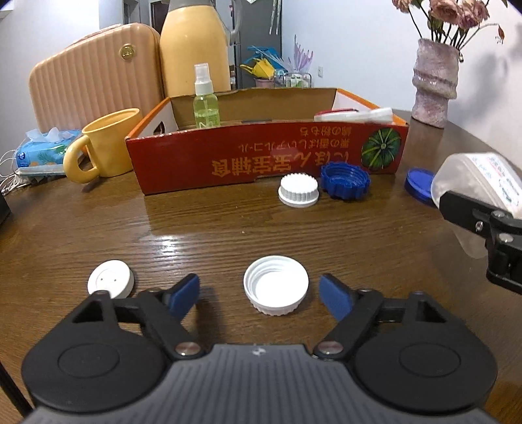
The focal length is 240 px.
<question>If the white screw cap seen at (298, 190) is ranked as less distant from the camera than the pink vase, is that ranking correct or wrong?
1) wrong
2) correct</question>
<answer>2</answer>
<question>If you extend the line from the pink vase through the white screw cap seen at (298, 190) beyond the white screw cap seen at (298, 190), does it keep heading left or right horizontally?
1) left
2) right</question>
<answer>1</answer>
<question>Which way, left or right in the camera's view, would the white screw cap seen at (298, 190) move if kicked on the side turned away from the pink vase?
1) left
2) right</question>
<answer>2</answer>
<question>If the robot collected items in top-down order as shown in the photo, which of the white screw cap seen at (298, 190) or the pink vase would be collected later?
1) the pink vase
2) the white screw cap</question>
<answer>2</answer>
<question>Suppose you skip the pink vase except when it is farther from the camera than the white screw cap seen at (298, 190). Do you skip the pink vase?
1) yes
2) no</question>
<answer>2</answer>
